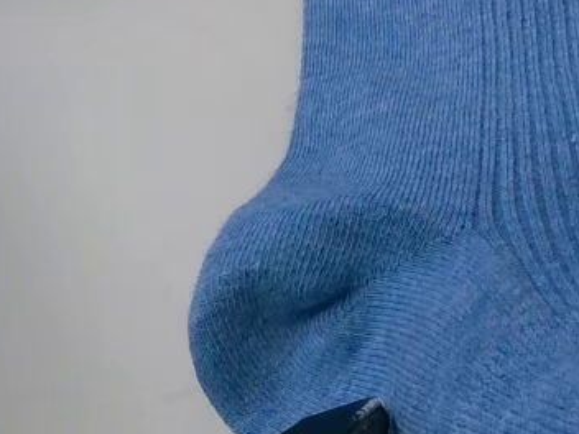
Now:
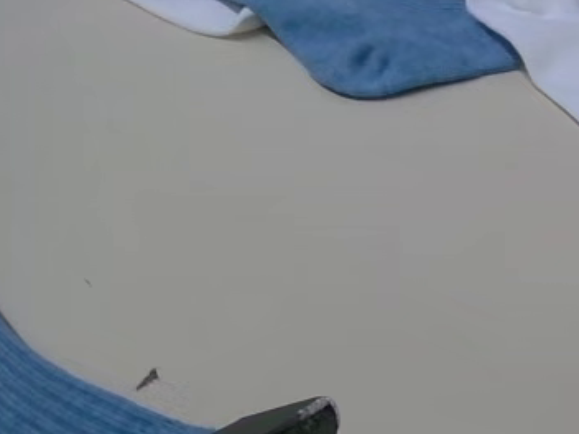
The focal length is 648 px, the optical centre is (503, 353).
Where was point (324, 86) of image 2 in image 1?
out of view
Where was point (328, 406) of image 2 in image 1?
on the gripper
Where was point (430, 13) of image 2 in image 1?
out of view
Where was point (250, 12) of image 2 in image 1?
out of view
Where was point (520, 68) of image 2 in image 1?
out of view
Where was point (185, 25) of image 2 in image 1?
out of view
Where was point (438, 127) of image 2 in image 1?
out of view
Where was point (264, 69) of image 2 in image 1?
out of view
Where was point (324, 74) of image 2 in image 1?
out of view
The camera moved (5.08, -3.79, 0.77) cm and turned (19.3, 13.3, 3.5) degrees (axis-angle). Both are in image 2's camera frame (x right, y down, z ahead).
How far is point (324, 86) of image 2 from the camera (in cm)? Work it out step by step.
Same point in image 1: out of view, so can't triangulate
Depth by eye ≈ 25.2 cm
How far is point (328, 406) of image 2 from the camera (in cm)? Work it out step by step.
Same point in image 1: it moves with the camera, so can't triangulate
Depth by eye ≈ 9.8 cm
